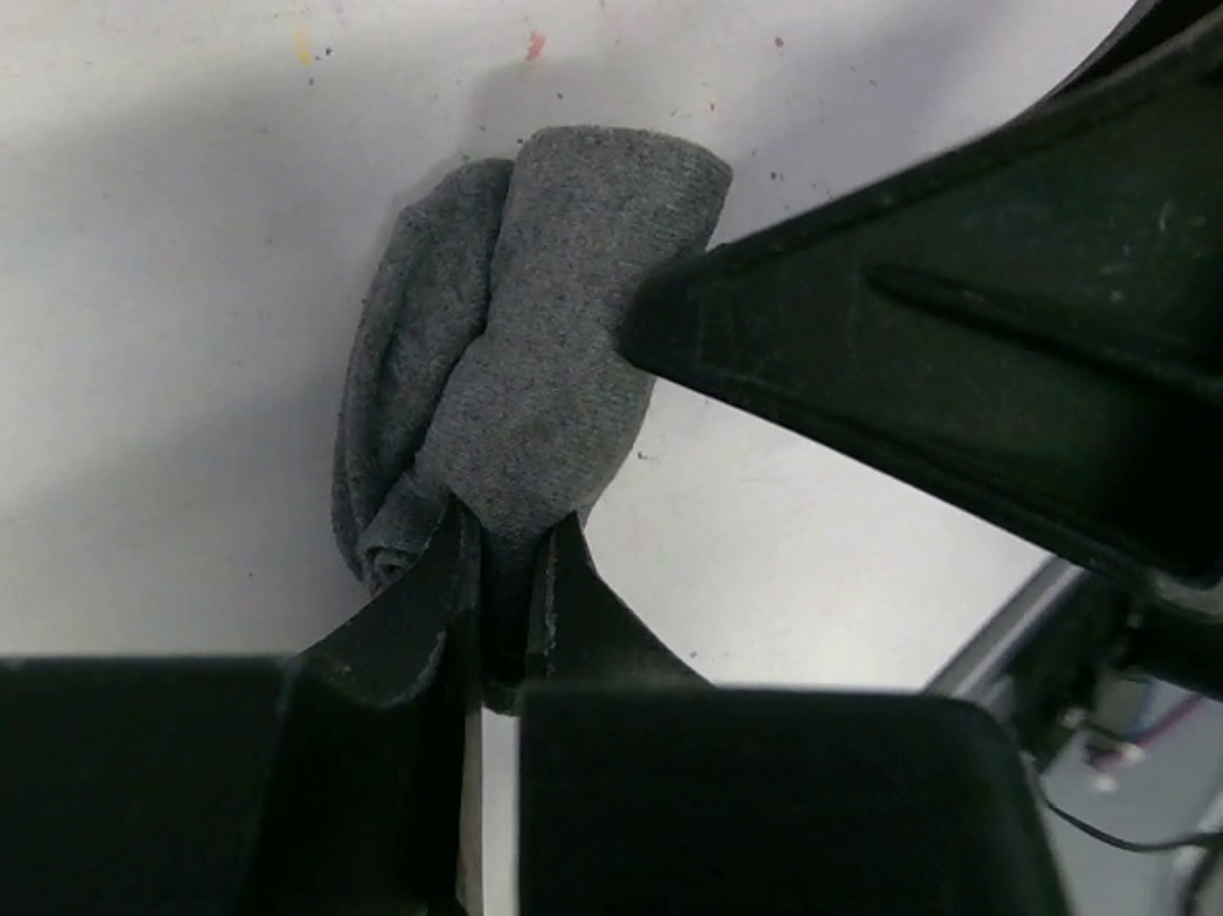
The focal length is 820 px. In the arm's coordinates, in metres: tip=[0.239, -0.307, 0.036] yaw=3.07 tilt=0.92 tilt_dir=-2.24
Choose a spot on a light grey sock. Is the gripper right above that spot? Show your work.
Light grey sock: pixel (532, 426)
Where the gripper would land: (454, 490)
Error right in the picture ~ -0.008 m (as if seen from straight overhead; perspective puts the point's pixel right of the landing spot)
Error up in the picture ~ 0.020 m
Picture right, in the arm's axes = (cos(yaw), sin(yaw)) = (cos(3.07), sin(3.07)) = (-0.997, 0.072)
Picture up, in the arm's axes = (-sin(yaw), cos(yaw)) = (-0.072, -0.997)
Move = error right * picture right + error up * picture up = -0.008 * (-0.997, 0.072) + 0.020 * (-0.072, -0.997) = (0.007, -0.021) m
New position = tip + move = (0.239, -0.307) + (0.007, -0.021) = (0.246, -0.328) m
Length of the move = sqrt(0.007**2 + (-0.021)**2) = 0.022 m
Lined up (within 0.02 m)? 0.022 >= 0.02, so no
